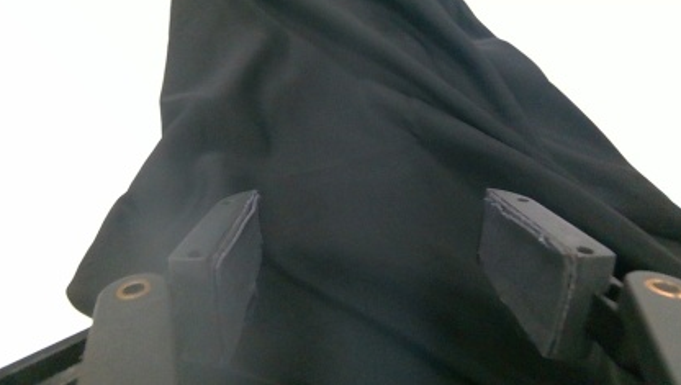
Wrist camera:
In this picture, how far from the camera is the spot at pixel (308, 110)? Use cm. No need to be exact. 19 cm
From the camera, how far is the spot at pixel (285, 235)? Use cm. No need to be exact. 16 cm
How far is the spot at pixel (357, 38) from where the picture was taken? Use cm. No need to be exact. 20 cm
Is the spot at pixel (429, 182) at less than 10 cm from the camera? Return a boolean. false
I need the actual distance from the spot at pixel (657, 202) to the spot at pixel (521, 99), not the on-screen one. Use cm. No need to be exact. 7 cm
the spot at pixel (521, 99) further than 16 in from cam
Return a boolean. false
